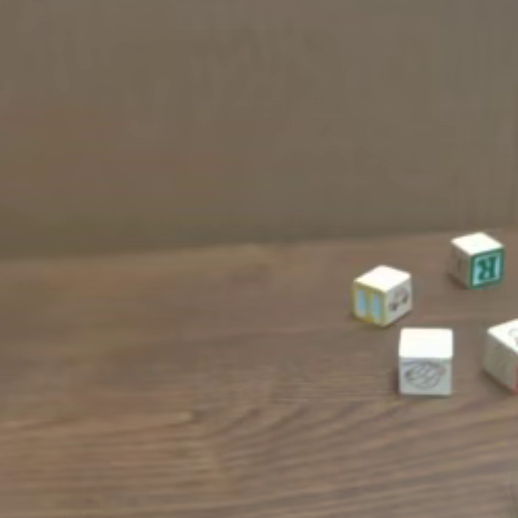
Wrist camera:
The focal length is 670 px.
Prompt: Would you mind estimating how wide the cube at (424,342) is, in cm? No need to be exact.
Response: About 3 cm.

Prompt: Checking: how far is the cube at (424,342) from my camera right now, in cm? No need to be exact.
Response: About 40 cm.

